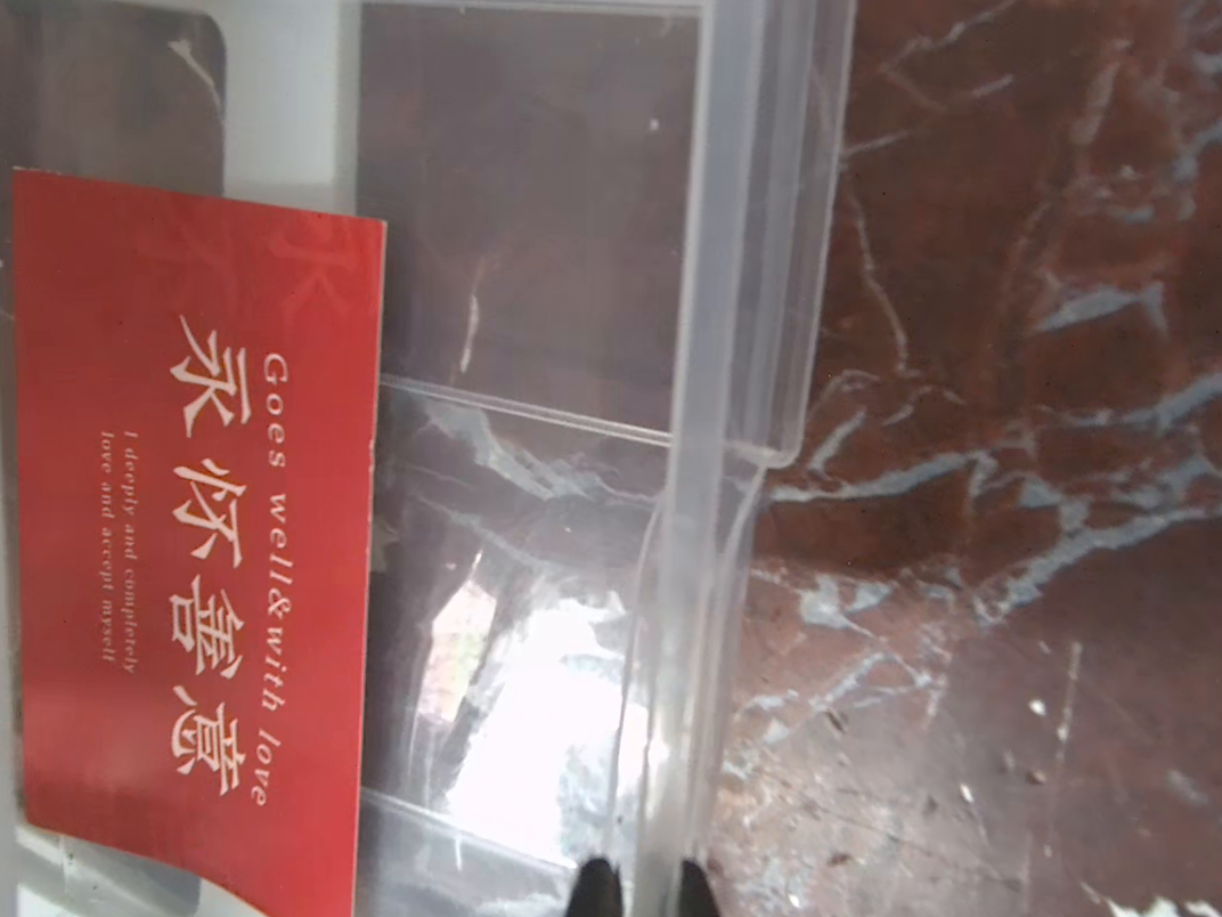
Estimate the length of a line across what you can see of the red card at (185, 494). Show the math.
Physical size ≈ 13.4 cm
Endpoints: (168, 863), (199, 198)
Size in pixels = √((199 - 168)² + (863 - 198)²) = 666 px
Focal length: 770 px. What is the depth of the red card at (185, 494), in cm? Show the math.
Distance = focal length × physical size / size in pixels = 770 × 13.4 / 666 = 15.5 cm
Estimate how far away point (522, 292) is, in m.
0.14
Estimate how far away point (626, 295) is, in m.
0.14
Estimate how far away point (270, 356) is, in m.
0.14
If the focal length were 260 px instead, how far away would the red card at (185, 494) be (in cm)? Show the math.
Distance = focal length × physical size / size in pixels = 260 × 13.4 / 666 = 5.2 cm
